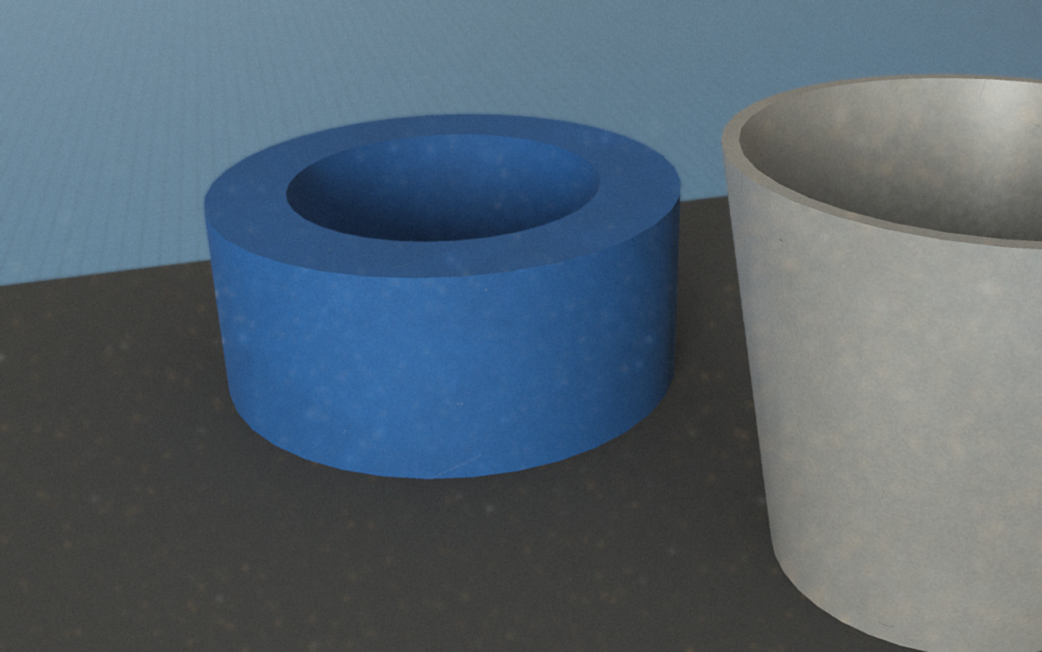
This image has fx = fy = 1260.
From the camera, how far is the spot at <754, 381>? (in cm) Reply in plain English.
=> I'd estimate 23.0 centimeters.
Could you check which is nearer to the camera, the spot at <992, 365> or the spot at <563, 304>? Reply in plain English.
=> Going with the spot at <992, 365>.
Depth-wise, which is further back, the spot at <820, 388> or the spot at <511, 595>? Reply in plain English.
=> It would be the spot at <511, 595>.
How far into the scene is the spot at <855, 355>, counting from the camera? (in cm) Reply in plain English.
=> The depth is 19.6 centimeters.
Distance from camera to the spot at <788, 374>: does it exceed 50 centimeters?
=> No
